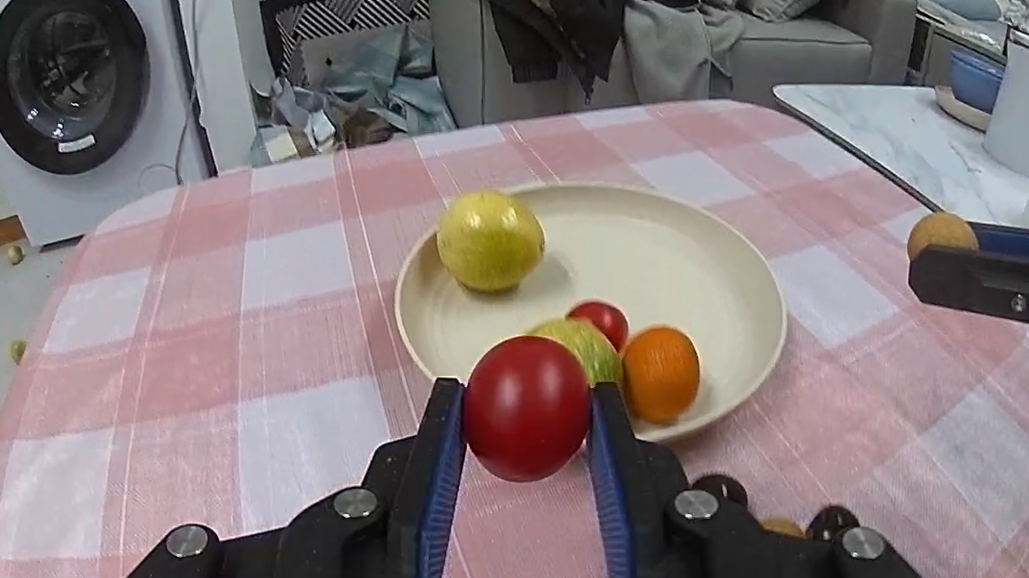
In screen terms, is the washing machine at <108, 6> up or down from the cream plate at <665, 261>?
Up.

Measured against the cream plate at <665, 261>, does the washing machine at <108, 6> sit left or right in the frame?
Left.

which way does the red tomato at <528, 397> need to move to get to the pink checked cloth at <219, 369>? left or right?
Left.

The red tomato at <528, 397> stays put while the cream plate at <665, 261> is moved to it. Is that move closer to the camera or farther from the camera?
Closer.

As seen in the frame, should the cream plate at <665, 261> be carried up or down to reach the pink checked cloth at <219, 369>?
Down.

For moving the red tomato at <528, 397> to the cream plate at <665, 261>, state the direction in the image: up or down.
Up.

